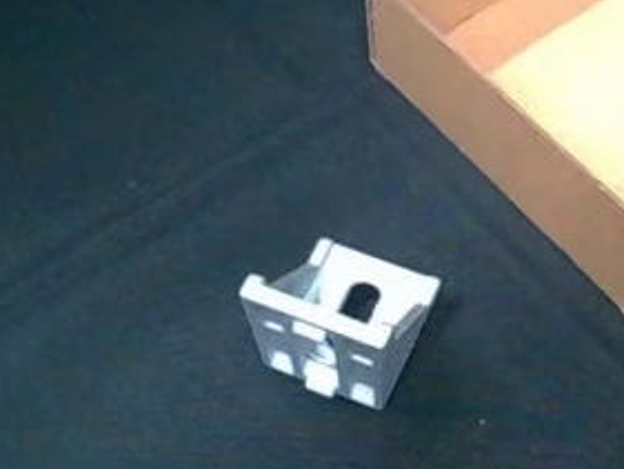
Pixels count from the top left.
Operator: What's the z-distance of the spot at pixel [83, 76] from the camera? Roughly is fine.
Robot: 11 inches
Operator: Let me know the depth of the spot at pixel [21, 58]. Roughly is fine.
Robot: 12 inches
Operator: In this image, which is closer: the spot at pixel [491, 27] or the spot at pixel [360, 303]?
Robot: the spot at pixel [360, 303]
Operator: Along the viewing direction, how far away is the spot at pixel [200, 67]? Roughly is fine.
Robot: 11 inches
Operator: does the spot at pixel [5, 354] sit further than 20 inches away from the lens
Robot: nope
